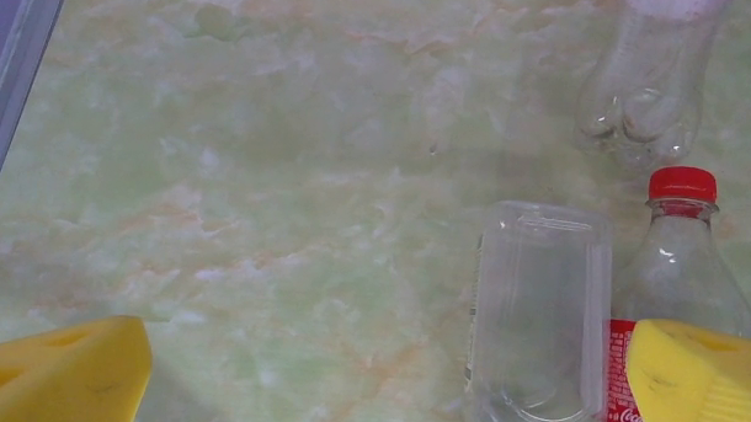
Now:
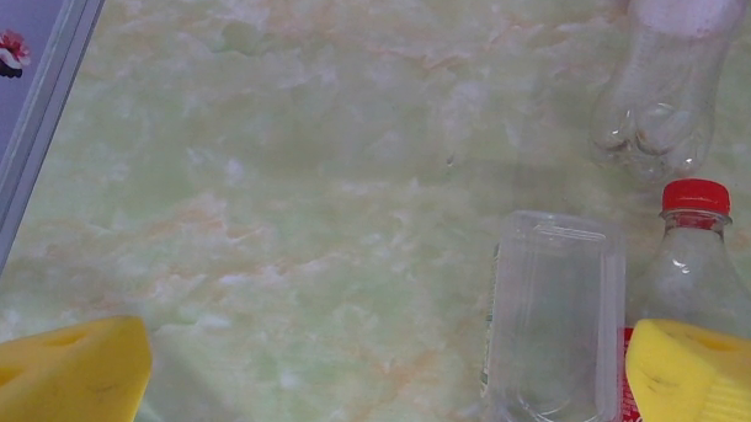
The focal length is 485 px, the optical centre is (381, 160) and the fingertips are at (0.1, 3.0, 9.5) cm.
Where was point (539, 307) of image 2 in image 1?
[524, 299]
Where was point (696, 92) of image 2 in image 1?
[683, 77]
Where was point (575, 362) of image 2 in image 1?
[560, 354]
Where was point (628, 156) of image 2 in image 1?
[615, 144]
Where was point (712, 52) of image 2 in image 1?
[700, 35]
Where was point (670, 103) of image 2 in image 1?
[657, 89]
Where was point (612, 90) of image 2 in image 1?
[598, 75]
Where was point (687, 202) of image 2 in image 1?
[674, 190]
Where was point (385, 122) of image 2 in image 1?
[366, 110]
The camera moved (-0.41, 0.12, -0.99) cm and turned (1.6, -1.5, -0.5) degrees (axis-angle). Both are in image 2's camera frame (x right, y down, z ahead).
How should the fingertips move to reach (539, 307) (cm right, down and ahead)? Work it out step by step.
Match in image 1: (524, 299)
Lens distortion: small
Without the rotation = (524, 299) rotated by (-1.6, 1.5, 0.5) degrees = (538, 316)
Disparity in y = 316 − 307 = 9 px, too small to triangulate
Depth by eye ≈ 24.1 cm
Right of the camera = (x − centre x) × depth / focal length = (539 − 381) × 24.1 / 485 = 7.9 cm
Down from the camera = (y − centre y) × depth / focal length = (307 − 160) × 24.1 / 485 = 7.3 cm
Offset = (right, down, depth) − fingertips = (7.9, 7.3, 24.1) − (0.1, 3.0, 9.5) = (7.8, 4.3, 14.6) cm
Between the fingers? no
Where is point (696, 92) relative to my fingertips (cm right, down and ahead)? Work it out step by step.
Match in image 1: (683, 77)
Lens distortion: small
Without the rotation = (683, 77) rotated by (-1.6, 1.5, 0.5) degrees = (700, 92)
Disparity in x = 700 − 696 = 4 px, too small to triangulate
Depth by eye ≈ 25.5 cm
Right of the camera = (x − centre x) × depth / focal length = (696 − 381) × 25.5 / 485 = 16.6 cm
Down from the camera = (y − centre y) × depth / focal length = (92 − 160) × 25.5 / 485 = -3.6 cm
Offset = (right, down, depth) − fingertips = (16.6, -3.6, 25.5) − (0.1, 3.0, 9.5) = (16.5, -6.6, 16.0) cm
Between the fingers? no
